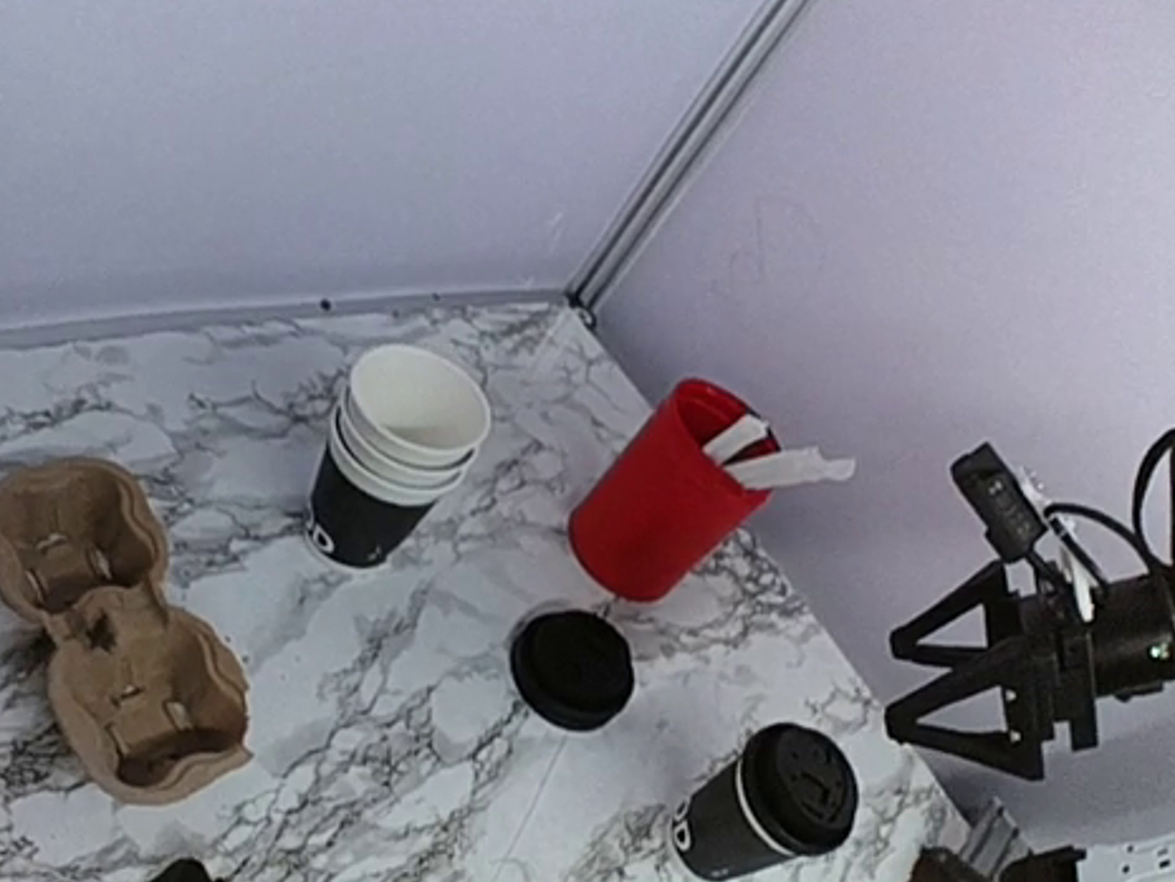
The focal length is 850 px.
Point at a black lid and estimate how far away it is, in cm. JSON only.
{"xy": [569, 658], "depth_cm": 57.7}
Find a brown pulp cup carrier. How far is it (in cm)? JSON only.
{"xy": [147, 688], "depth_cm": 43.4}
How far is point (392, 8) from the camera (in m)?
0.547
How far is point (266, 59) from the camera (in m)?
0.521
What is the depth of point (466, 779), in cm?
50.4
